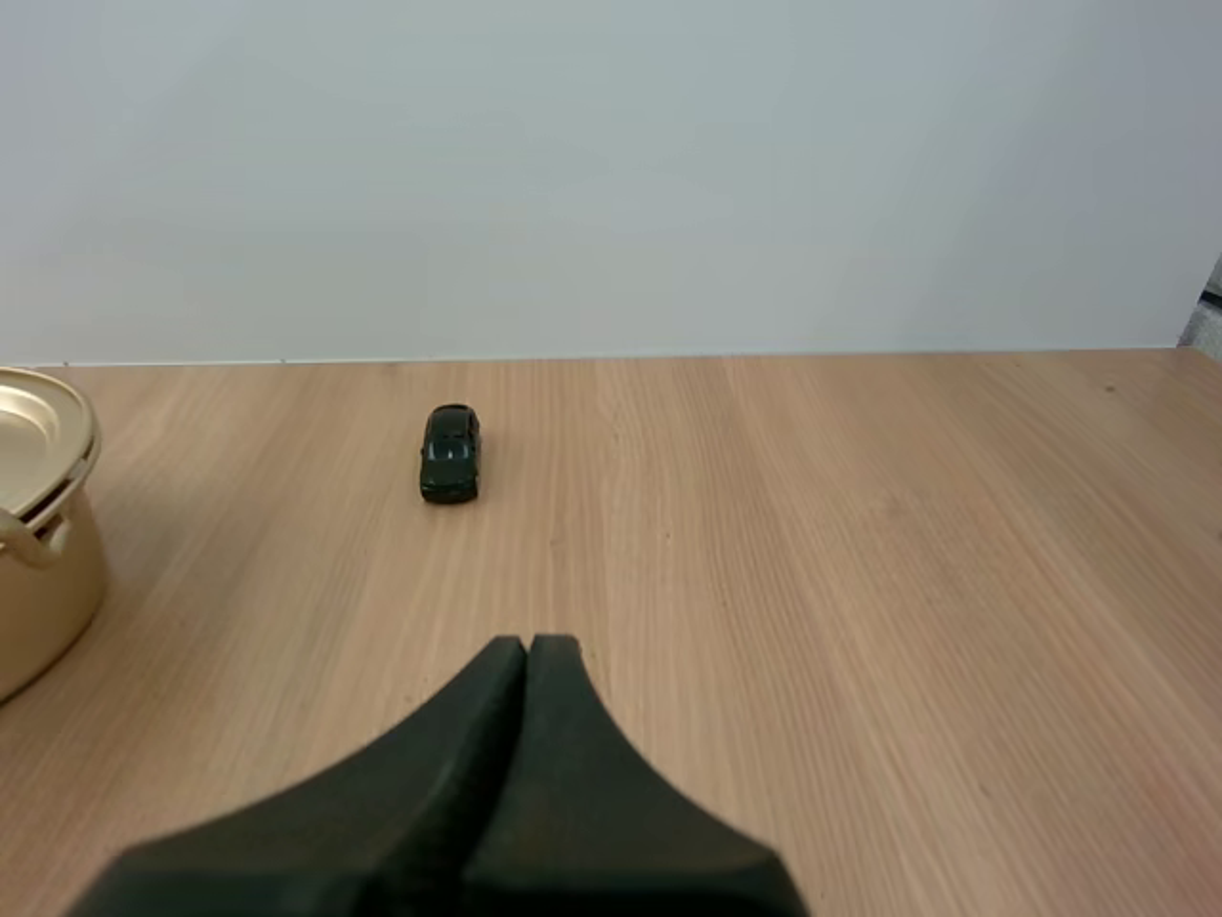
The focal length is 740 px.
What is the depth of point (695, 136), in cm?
42.0
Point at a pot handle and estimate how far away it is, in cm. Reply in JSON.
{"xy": [20, 539], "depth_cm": 23.3}
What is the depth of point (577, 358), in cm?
48.8
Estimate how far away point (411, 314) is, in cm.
46.8
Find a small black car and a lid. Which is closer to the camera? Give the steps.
Small black car: at (451, 434), depth ≈ 37.5 cm
Lid: at (44, 415), depth ≈ 29.2 cm
Compare the depths: 29.2 < 37.5
Closer: lid
